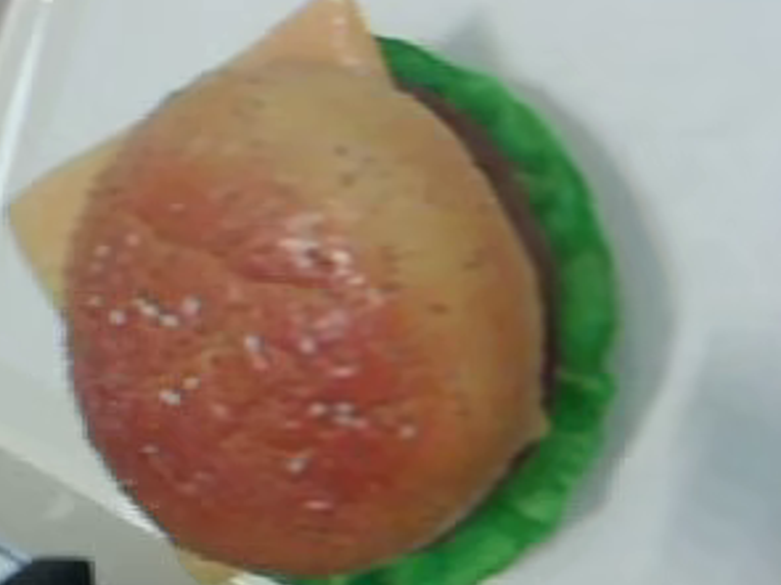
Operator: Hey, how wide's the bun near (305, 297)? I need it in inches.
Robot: approx. 3.4 inches
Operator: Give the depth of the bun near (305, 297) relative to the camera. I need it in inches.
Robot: approx. 8.2 inches
